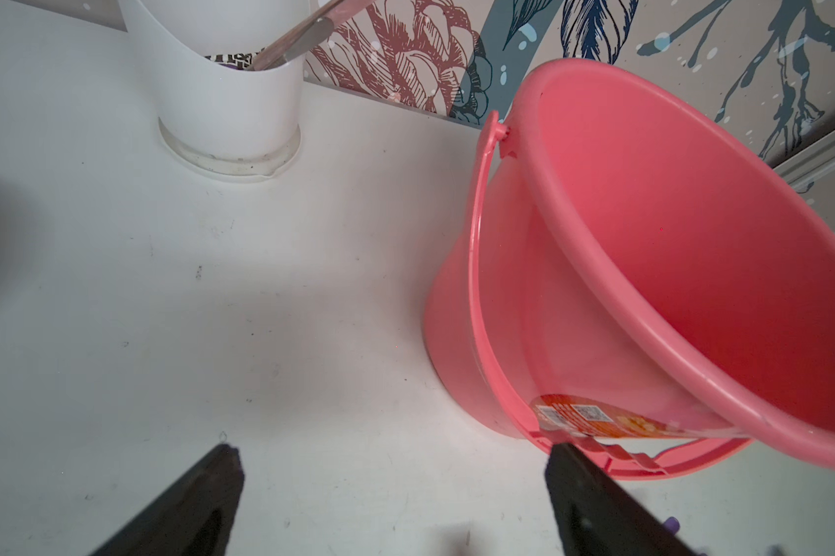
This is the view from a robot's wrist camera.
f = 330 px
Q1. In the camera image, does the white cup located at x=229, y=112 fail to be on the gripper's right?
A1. yes

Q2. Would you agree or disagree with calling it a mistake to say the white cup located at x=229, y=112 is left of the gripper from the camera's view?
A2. disagree

